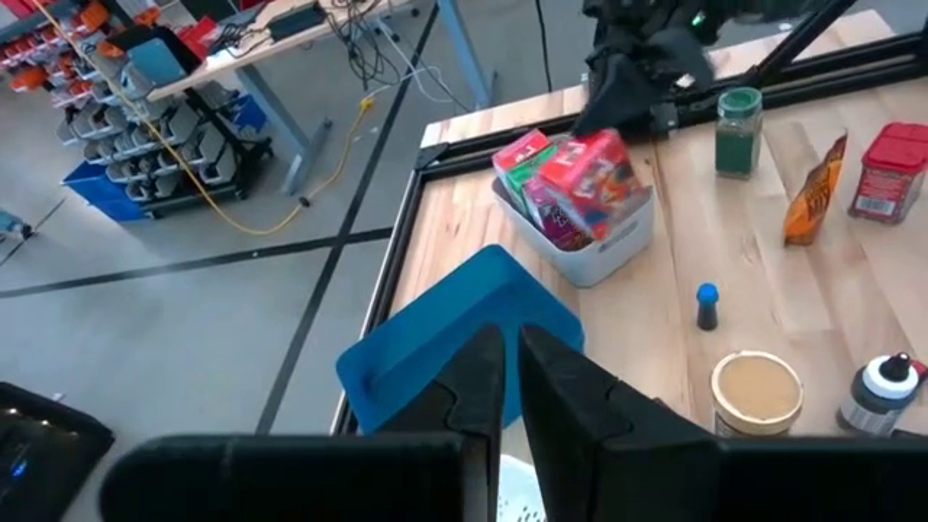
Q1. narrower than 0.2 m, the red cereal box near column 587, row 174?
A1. yes

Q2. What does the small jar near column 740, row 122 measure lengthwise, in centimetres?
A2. About 11.3 cm, I think.

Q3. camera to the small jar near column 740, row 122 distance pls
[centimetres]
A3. About 54.3 cm.

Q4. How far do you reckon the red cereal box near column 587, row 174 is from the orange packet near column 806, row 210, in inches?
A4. About 9.3 in apart.

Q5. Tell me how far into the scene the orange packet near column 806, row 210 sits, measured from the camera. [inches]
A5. About 19.0 in from the camera.

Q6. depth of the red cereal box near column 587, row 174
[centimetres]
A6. 46.6 cm from the camera.

